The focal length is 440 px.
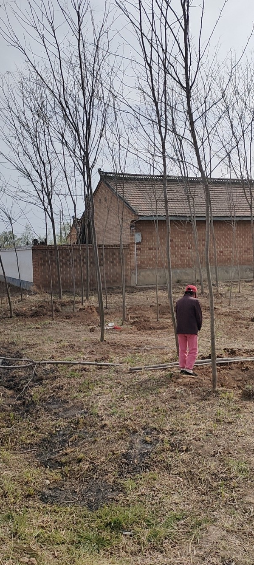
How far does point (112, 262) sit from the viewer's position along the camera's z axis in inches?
726

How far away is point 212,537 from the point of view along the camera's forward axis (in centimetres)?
274

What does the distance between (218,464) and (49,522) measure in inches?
54.6

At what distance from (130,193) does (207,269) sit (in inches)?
656

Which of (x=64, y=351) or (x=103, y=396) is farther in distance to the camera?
(x=64, y=351)

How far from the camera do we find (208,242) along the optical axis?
16.2ft

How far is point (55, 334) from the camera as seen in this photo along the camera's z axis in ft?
31.2

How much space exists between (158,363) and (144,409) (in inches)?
68.2

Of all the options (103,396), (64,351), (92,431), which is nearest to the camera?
(92,431)

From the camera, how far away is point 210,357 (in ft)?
21.3

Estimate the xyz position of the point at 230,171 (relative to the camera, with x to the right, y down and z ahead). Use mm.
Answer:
(3331, -3564, 13982)

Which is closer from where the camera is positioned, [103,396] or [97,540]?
[97,540]

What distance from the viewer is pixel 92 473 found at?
3.71 meters

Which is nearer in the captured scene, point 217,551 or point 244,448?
point 217,551

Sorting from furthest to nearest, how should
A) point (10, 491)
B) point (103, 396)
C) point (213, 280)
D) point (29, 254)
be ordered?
point (213, 280) > point (29, 254) > point (103, 396) > point (10, 491)

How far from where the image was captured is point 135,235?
1904 cm

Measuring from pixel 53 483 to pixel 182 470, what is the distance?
106 centimetres

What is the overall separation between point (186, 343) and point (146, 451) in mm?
2148

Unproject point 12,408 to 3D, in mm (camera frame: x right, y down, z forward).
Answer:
(-1409, 1550, 5396)

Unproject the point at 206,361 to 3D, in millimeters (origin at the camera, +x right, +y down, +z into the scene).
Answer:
(1128, 1121, 6235)

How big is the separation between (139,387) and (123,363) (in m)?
1.18

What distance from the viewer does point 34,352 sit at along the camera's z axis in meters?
7.79

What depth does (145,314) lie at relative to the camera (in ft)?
39.9
